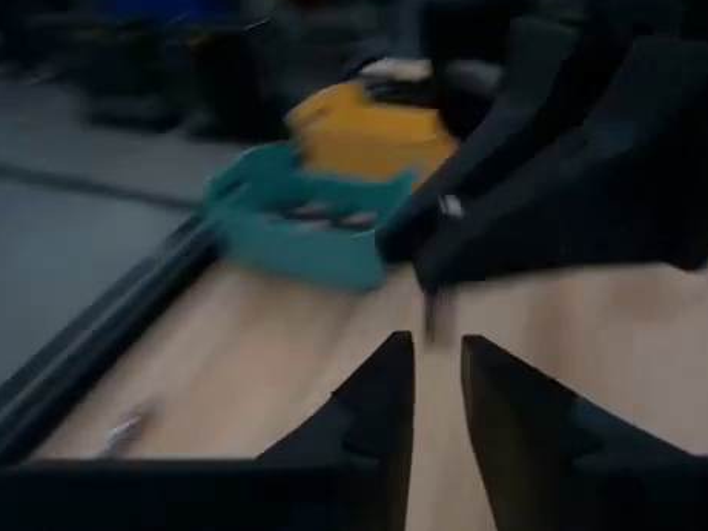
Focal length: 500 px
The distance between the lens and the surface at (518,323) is 327 mm.
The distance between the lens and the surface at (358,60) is 3037 mm.
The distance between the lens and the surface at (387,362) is 87 mm.
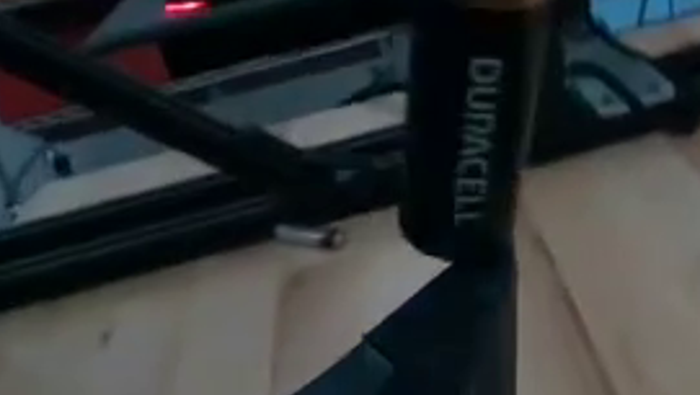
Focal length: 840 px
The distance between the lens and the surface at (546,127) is 490 mm.
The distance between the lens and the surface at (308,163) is 498 mm.
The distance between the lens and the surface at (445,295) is 87 mm.
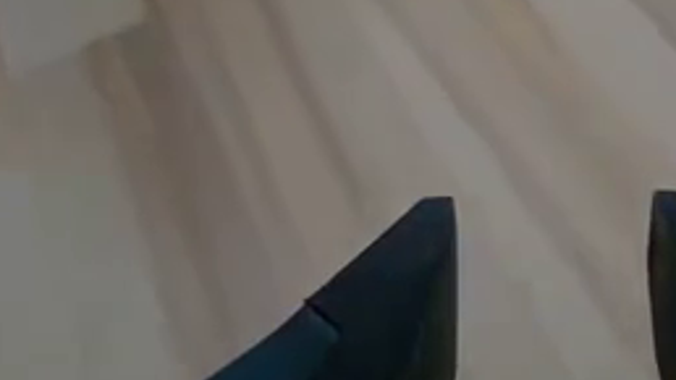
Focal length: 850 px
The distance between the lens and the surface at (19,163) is 231 mm.
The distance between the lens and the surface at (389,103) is 219 mm.
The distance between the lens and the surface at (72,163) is 228 mm.
